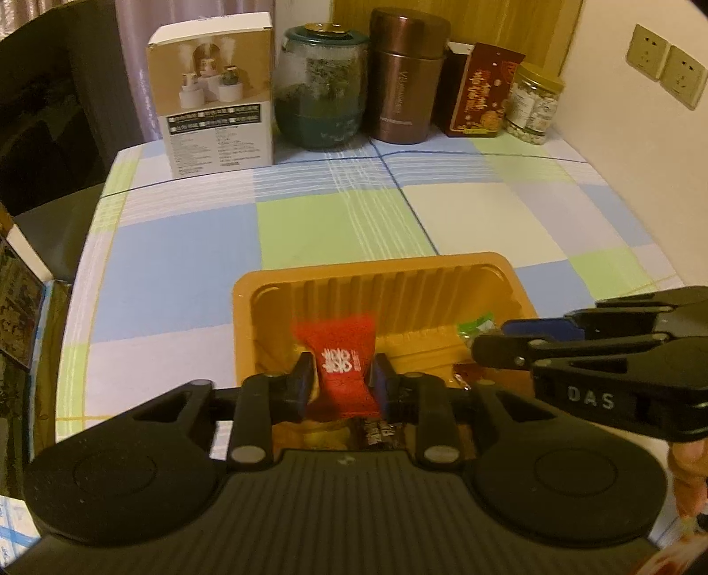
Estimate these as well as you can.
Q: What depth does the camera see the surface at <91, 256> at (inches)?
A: 11.3
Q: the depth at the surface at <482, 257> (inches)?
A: 9.7
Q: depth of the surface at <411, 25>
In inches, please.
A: 12.5
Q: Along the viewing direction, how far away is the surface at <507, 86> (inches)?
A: 16.2
